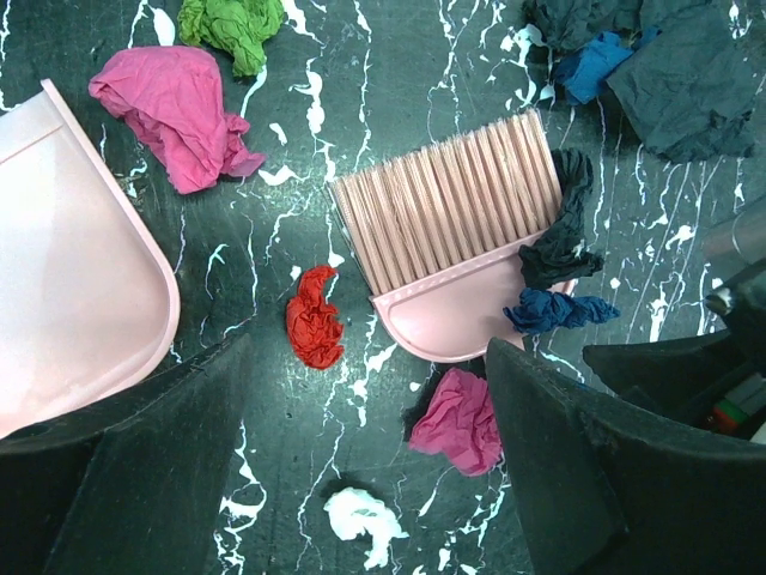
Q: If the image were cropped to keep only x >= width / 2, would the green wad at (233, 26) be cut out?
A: yes
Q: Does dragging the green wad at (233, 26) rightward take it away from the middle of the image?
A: no
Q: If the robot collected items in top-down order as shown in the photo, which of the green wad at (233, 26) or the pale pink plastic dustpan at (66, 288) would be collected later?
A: the pale pink plastic dustpan
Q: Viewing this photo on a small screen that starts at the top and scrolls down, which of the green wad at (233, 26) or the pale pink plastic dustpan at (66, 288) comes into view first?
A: the green wad
